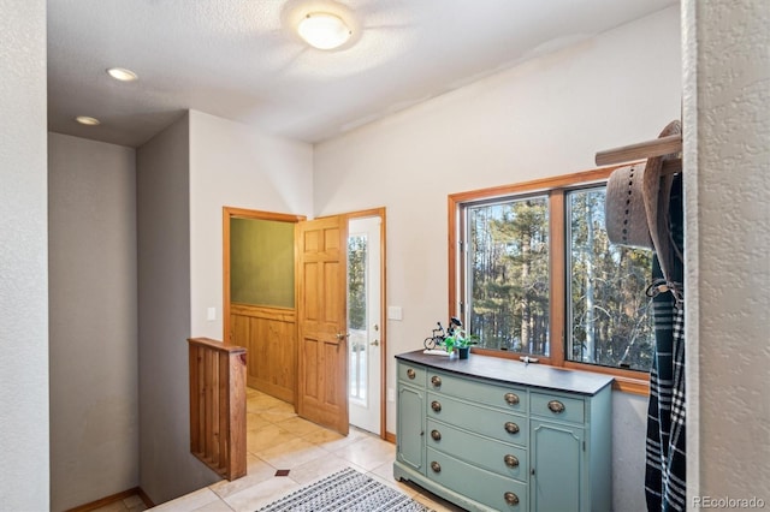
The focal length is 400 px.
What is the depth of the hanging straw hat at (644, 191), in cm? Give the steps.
Edge pixels: (673, 119), (672, 281)
Actual size ≈ 38.9 cm
Size in pixels = √((673 − 672)² + (281 − 119)²) = 162 px
Distance = focal length × actual size / size in pixels = 400 × 38.9 / 162 = 96.0 cm
